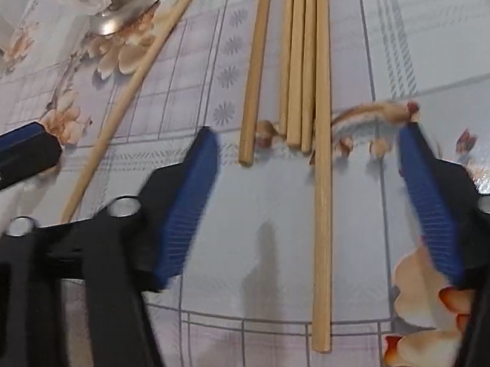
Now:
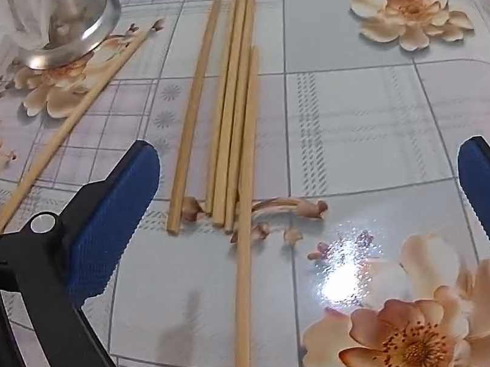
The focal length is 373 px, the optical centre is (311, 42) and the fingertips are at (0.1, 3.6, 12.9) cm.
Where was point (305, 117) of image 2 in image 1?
[384, 11]
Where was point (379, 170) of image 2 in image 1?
[475, 56]
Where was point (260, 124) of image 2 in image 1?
[334, 28]
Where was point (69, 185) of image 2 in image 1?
[142, 136]
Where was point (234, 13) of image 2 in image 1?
out of view
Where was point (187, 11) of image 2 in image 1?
out of view
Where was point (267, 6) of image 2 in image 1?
out of view
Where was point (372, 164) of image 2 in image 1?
[467, 50]
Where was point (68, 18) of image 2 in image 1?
out of view
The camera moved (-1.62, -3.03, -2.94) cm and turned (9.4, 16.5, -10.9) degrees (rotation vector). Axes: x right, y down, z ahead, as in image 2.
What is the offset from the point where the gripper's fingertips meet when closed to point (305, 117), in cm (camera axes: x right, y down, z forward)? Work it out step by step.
Same point in image 1: (384, 11)
Lens distortion: small
Without the rotation = (384, 11) rotated by (-9.4, -16.5, 10.9) degrees = (275, 76)
Shift in y = 76 - 117 = -41 px
Pixels from centre = 76 - 42 = 34 px
Depth = (focal length · move down - pixels from centre · move ahead) / shift = (373 · (-3.03) - 34 · (-2.94)) / (-41) = (-1130.19 - (-99.96)) / (-41) = -1030.23 / (-41) = 25.1 cm
Right of the camera = (x - centre x) · depth / focal length = (305 - 311) · 25.1 / 373 = -0.4 cm
Down from the camera = (y - centre y) · depth / focal length = (117 - 42) · 25.1 / 373 = 5.0 cm
From the fingertips = (right, down, depth) - fingertips = (-0.4, 5.0, 25.1) - (0.1, 3.6, 12.9) = (-0.5, 1.4, 12.2) cm
If I closed now, would that point be between the fingertips? no
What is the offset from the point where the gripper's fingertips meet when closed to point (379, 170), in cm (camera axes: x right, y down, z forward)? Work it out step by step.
Same point in image 1: (475, 56)
Lens distortion: too large to triangulate
Estimated depth ≈ 21.0 cm
Right of the camera ≈ 4.1 cm
Down from the camera ≈ 7.6 cm
From the fingertips = (right, down, depth) - fingertips = (4.1, 7.6, 21.0) - (0.1, 3.6, 12.9) = (4.0, 4.0, 8.1) cm
If I closed now, would that point be between the fingertips? no
